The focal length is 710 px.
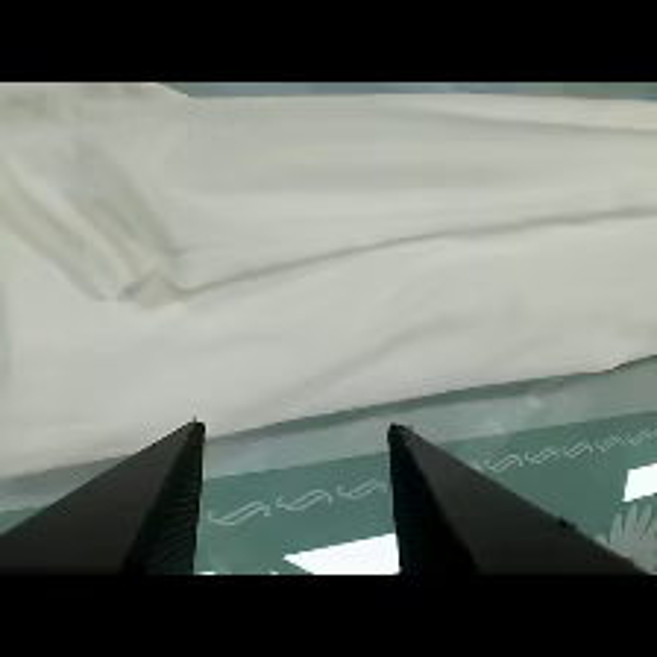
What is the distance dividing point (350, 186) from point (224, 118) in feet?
0.213

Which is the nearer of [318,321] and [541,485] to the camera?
[318,321]

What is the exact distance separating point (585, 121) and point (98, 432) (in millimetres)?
292

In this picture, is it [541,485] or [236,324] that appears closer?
[236,324]

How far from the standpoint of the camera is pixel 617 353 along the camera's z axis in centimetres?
44.3

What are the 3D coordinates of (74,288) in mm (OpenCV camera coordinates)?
(-82, -18, 250)

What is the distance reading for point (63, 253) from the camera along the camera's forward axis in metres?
0.245

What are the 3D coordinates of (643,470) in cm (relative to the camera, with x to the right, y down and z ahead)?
(23.9, 9.3, 49.9)

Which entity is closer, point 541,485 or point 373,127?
point 373,127

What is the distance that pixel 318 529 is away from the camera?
0.339m

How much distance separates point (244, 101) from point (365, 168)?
2.50 inches

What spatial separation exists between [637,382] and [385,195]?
256mm

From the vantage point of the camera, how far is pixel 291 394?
31.3cm

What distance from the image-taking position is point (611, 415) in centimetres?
45.9

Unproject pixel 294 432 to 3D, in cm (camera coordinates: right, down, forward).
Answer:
(-0.5, 4.2, 31.9)

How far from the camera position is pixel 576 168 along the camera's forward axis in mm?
378

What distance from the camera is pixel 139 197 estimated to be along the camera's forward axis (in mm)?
251

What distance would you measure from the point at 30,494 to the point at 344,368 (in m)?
0.144

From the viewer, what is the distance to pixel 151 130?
0.820 ft

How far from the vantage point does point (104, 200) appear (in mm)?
248

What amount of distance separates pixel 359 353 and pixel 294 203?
0.263ft
